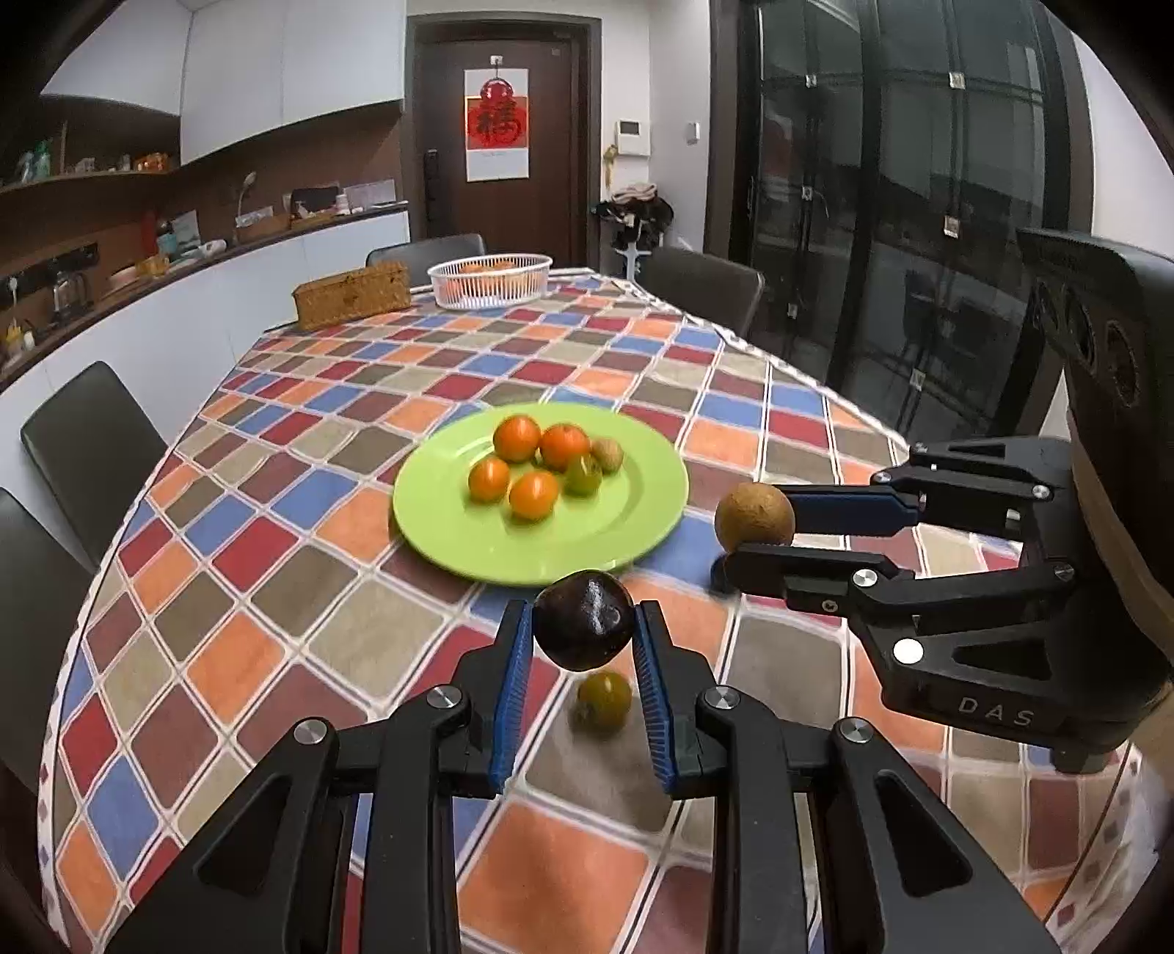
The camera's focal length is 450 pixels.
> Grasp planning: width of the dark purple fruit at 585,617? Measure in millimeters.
28
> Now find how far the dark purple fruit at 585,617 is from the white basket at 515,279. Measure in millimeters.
836
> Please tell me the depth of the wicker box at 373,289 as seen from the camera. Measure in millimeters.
799
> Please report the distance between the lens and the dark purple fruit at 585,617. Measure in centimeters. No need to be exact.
11
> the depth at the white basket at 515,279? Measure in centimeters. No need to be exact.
80
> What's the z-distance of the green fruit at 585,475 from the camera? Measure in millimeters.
327
